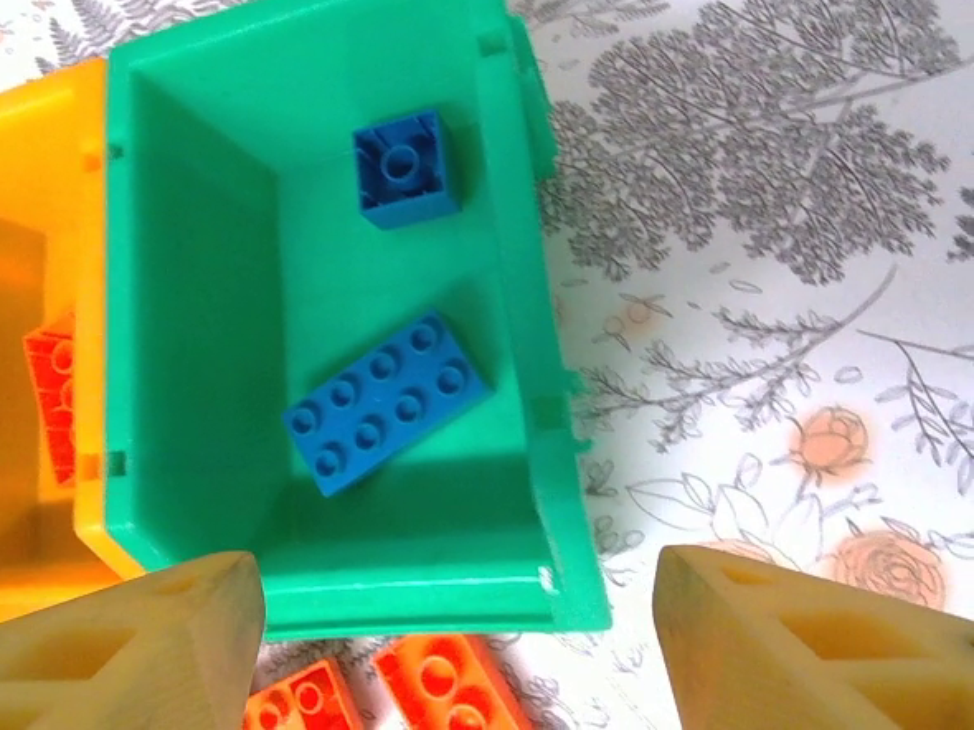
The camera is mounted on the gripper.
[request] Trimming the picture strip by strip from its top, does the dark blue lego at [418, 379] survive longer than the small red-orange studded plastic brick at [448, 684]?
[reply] no
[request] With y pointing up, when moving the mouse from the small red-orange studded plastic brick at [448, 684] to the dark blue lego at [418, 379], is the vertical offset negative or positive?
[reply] positive
